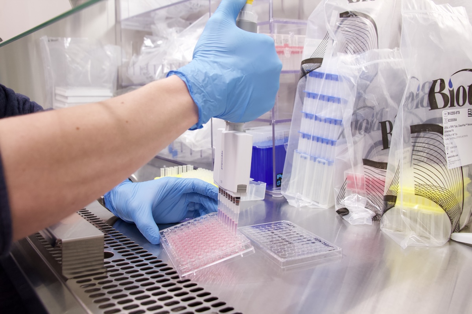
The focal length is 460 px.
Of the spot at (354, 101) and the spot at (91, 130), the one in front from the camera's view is the spot at (91, 130).
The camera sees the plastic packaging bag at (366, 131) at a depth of 673 mm.
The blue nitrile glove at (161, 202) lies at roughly 634 mm from the camera.
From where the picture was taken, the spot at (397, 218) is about 605 mm away.
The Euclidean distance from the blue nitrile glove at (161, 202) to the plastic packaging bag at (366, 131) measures 312 mm.
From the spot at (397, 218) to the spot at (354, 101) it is 176 mm.
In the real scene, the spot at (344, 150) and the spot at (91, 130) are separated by 400 mm, point to point.
